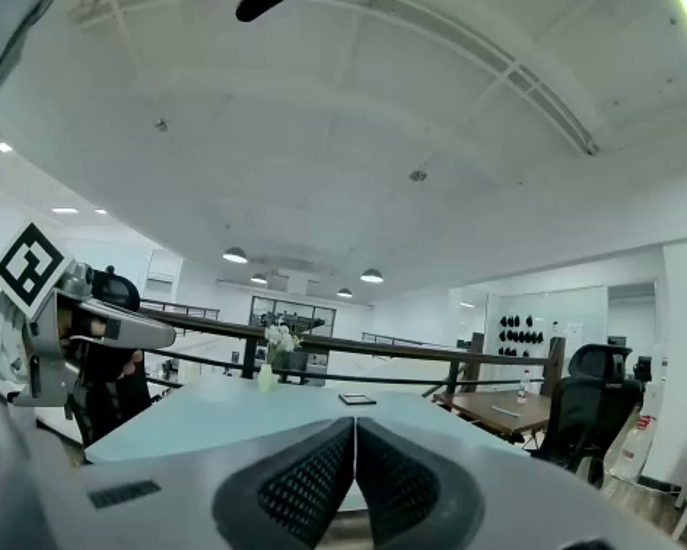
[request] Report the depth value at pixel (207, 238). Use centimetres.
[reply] About 503.4cm
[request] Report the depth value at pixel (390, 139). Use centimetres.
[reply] About 269.0cm
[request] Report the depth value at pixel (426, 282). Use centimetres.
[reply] About 446.9cm
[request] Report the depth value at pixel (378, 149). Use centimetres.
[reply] About 287.9cm
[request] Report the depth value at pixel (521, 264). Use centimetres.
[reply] About 249.0cm
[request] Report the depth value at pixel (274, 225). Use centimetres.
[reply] About 495.5cm
